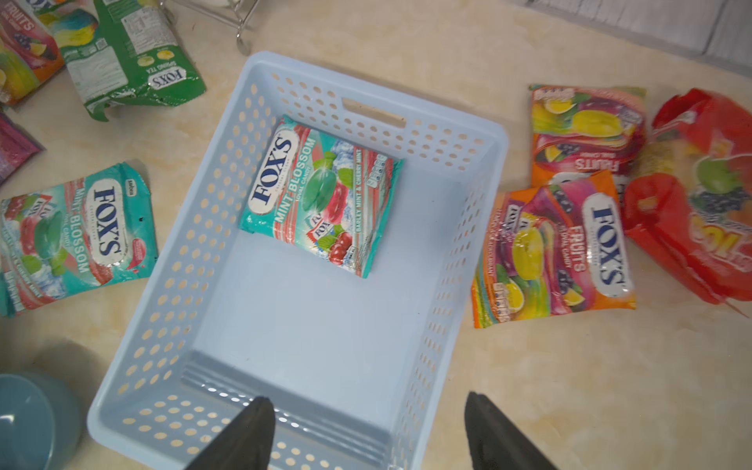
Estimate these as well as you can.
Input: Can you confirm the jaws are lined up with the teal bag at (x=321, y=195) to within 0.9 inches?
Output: No
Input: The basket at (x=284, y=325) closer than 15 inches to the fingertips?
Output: Yes
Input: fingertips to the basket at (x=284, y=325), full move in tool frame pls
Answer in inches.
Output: 3.8 left; 4.3 down; 6.3 forward
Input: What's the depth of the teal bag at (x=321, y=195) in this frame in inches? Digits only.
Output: 11.2
